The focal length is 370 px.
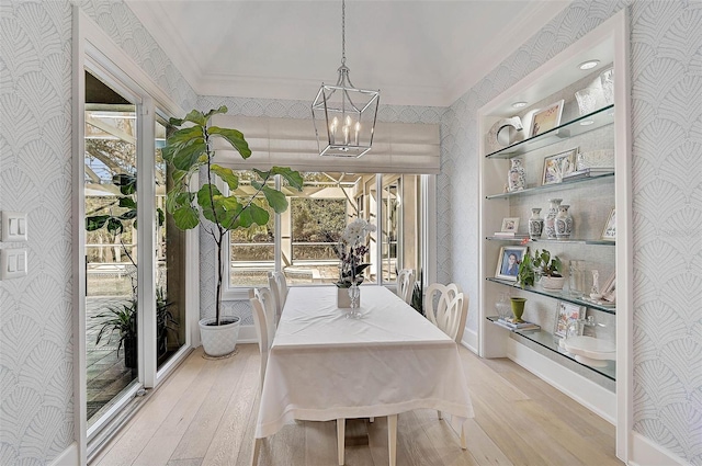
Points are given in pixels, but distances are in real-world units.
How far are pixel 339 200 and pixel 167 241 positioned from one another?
6.31 ft

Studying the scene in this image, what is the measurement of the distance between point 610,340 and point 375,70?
3.21 meters

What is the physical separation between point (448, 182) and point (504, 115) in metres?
1.02

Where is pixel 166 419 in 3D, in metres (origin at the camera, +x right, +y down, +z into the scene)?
(-1.16, 1.17, 2.31)

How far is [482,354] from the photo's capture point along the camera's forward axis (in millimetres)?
3420

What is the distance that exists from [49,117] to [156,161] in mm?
1375

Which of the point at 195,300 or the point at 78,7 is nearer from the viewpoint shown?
the point at 78,7

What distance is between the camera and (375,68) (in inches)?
154

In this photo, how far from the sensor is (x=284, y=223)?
4203mm

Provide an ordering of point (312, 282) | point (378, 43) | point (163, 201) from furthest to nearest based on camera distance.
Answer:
point (312, 282) → point (378, 43) → point (163, 201)

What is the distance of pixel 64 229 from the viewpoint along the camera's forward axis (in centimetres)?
172

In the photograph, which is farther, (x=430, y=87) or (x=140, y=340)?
(x=430, y=87)

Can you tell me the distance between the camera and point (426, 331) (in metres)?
1.92

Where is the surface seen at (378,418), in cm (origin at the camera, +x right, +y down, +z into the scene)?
(18, 117, 233)

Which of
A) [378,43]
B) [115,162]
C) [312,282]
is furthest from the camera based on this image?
[312,282]

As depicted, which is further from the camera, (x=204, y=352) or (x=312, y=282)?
(x=312, y=282)

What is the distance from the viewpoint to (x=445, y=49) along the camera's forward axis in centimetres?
364

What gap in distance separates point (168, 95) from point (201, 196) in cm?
86

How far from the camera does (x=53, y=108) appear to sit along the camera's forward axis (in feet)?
5.37

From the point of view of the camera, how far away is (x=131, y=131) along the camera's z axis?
2611mm

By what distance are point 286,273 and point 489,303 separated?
2.23 meters

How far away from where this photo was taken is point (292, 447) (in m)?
2.00

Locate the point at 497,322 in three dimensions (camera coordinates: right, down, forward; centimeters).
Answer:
(128, 78, 321)
